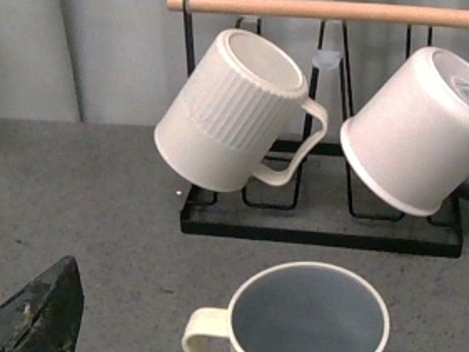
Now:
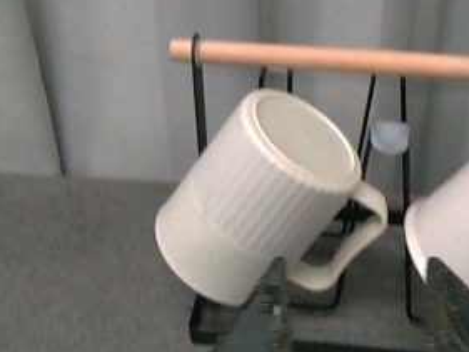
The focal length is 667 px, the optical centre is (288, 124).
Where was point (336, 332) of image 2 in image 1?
[295, 226]
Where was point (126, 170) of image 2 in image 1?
[132, 118]
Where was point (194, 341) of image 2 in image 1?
[184, 231]
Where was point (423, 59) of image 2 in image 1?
[355, 6]
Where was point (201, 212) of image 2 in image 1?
[188, 116]
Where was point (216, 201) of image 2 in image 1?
[198, 106]
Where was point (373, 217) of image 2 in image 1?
[318, 127]
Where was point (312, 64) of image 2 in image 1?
[273, 10]
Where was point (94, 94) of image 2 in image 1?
[108, 52]
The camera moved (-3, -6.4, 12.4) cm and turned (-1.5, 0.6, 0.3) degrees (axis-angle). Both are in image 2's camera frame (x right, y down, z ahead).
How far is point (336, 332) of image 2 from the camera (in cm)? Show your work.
Same point in image 1: (295, 226)
Lens distortion: small
With the camera's turn undone = (295, 226) rotated by (1.5, -0.6, -0.3) degrees = (288, 208)
Disparity in y = 208 − 332 = -124 px
Pixels from centre = 208 − 124 = 84 px
Depth = (focal length × move down − pixels from centre × move ahead) ÷ disparity = (667 × (-6.4) − 84 × 12.4) ÷ (-124) = (-4268.8 − 1041.6) ÷ (-124) = -5310.4 ÷ (-124) = 42.8 cm
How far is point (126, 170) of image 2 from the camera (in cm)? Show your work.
Same point in image 1: (132, 118)
Lens distortion: small
With the camera's turn undone = (132, 118) rotated by (1.5, -0.6, -0.3) degrees = (124, 101)
Disparity in y = 101 − 170 = -69 px
Pixels from centre = 101 − 124 = -23 px
Depth = (focal length × move down − pixels from centre × move ahead) ÷ disparity = (667 × (-6.4) − (-23) × 12.4) ÷ (-69) = (-4268.8 − (-285.2)) ÷ (-69) = -3983.6 ÷ (-69) = 57.7 cm
